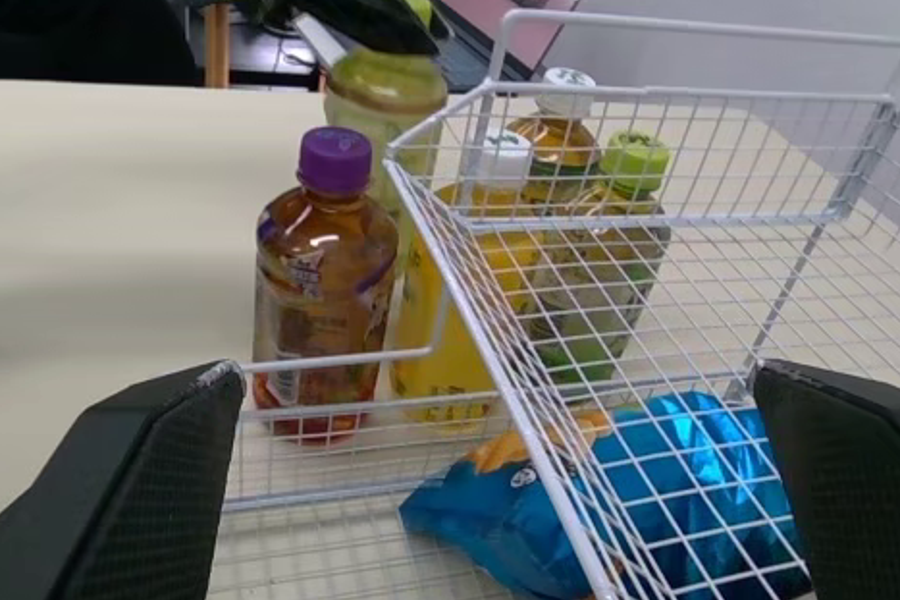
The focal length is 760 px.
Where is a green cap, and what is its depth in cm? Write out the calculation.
Position in the image: (636, 157)
Endpoints: (606, 153), (664, 174)
Size in the image = √((664 - 606)² + (174 - 153)²) = 62 px
True size ≈ 2.8 cm
Depth = focal length × true size / size in the image = 760 × 2.8 / 62 = 34.3 cm
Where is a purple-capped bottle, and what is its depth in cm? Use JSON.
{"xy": [328, 242], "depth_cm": 30.8}
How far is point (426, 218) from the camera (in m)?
0.22
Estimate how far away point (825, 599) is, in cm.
8.5
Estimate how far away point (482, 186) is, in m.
0.30
